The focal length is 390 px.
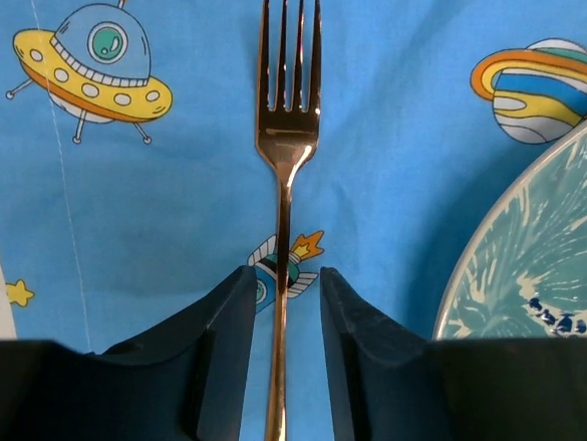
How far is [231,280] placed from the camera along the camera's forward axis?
0.126m

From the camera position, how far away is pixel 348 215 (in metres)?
0.153

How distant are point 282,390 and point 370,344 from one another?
11.4 centimetres

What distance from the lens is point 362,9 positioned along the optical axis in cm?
13.6

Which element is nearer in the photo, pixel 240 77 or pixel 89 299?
pixel 240 77

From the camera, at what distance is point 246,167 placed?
149 mm

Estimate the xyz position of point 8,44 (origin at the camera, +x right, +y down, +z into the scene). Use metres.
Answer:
(-0.099, -0.061, 0.139)

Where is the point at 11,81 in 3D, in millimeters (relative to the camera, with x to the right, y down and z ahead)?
(-101, -49, 142)

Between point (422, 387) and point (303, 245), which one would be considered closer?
point (422, 387)

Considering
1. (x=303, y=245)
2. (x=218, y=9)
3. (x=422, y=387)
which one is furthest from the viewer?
(x=303, y=245)

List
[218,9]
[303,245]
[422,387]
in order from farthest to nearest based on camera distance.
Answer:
[303,245] > [218,9] > [422,387]

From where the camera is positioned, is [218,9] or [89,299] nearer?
[218,9]

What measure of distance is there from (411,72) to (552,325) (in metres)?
0.118

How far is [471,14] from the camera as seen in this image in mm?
137

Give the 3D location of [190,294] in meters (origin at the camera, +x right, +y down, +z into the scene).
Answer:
(-0.043, 0.031, 0.163)

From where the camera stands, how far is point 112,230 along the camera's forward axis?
15.6 centimetres

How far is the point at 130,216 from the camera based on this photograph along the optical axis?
154mm

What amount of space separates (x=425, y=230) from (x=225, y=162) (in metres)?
0.082

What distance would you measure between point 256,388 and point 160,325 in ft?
0.327

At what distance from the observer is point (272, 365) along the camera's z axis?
171 millimetres

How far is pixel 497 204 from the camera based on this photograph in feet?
0.429

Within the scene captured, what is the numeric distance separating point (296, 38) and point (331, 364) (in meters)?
0.109

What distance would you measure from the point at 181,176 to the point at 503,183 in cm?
12.4
